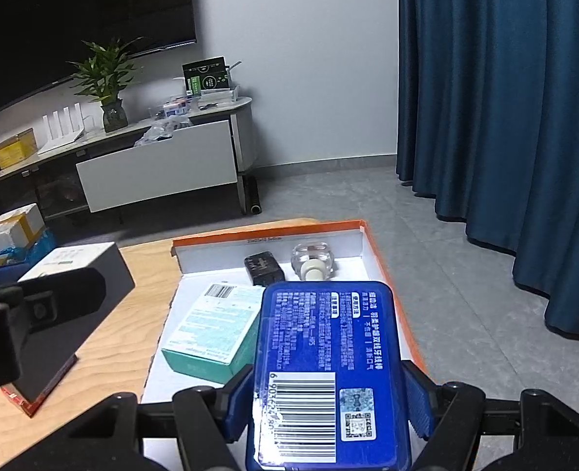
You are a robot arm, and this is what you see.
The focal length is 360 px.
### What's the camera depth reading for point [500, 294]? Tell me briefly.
Point [500, 294] is at a depth of 88.6 cm.

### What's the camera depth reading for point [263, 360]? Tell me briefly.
Point [263, 360] is at a depth of 11.8 cm.

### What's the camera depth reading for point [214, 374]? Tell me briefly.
Point [214, 374] is at a depth of 27.6 cm.

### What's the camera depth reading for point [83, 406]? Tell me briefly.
Point [83, 406] is at a depth of 26.8 cm.

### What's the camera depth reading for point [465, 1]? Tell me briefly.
Point [465, 1] is at a depth of 89.8 cm.

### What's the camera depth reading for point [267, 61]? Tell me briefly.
Point [267, 61] is at a depth of 152.2 cm.

